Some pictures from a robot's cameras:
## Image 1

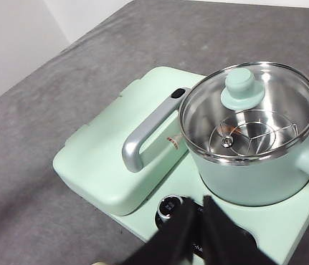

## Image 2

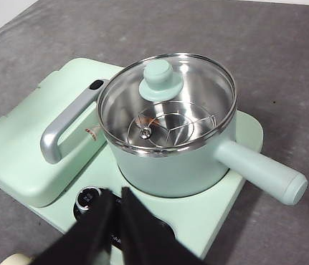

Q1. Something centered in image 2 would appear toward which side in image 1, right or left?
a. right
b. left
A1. a

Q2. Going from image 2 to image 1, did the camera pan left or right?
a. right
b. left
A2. b

